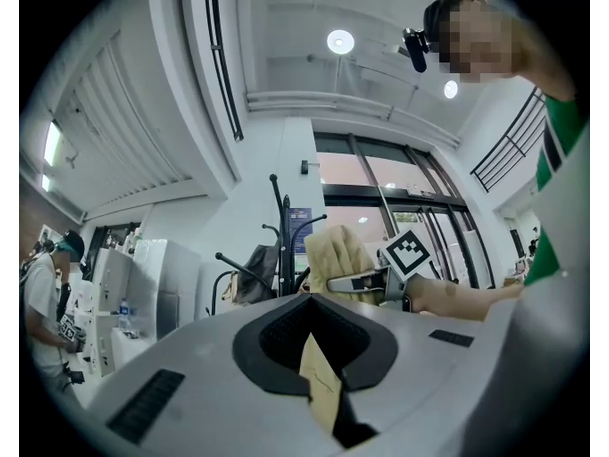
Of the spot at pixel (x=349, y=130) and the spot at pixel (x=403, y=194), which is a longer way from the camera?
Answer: spot at pixel (x=349, y=130)
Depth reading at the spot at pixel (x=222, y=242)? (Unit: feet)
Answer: 3.7
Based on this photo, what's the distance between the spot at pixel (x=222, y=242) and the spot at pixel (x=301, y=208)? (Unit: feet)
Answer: 2.7
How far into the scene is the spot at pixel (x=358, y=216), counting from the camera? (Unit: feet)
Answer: 5.8
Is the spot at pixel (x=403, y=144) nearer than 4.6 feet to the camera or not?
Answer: no
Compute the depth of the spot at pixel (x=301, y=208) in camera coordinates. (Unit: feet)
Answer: 4.3
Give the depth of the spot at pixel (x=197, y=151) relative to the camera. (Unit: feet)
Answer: 2.7
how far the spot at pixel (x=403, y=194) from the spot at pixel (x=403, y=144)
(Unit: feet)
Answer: 7.3
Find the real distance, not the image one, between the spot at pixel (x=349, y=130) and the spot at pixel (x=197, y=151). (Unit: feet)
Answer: 10.2
